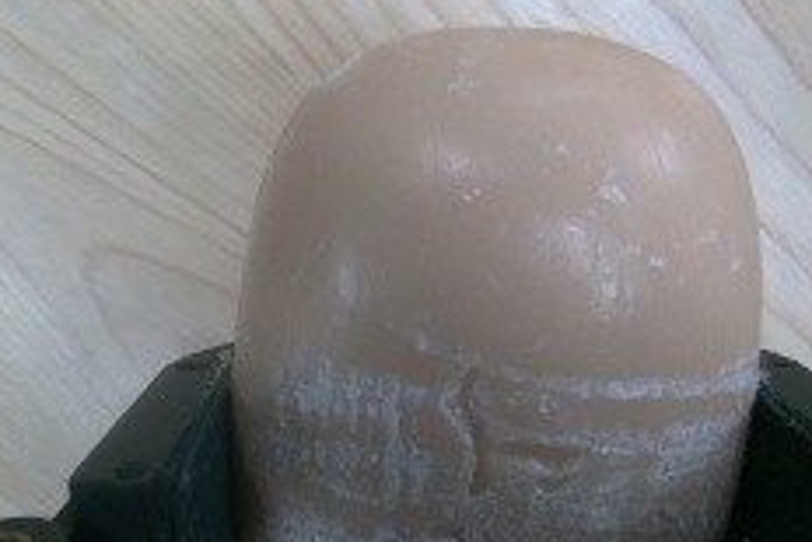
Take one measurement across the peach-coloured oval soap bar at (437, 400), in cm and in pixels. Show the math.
True size ≈ 4.9 cm
Endpoints: (236, 400), (750, 400)
Size in pixels = 750 - 236 = 514 px
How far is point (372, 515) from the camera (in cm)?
6.6
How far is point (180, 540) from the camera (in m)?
0.067
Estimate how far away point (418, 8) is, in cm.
11.3
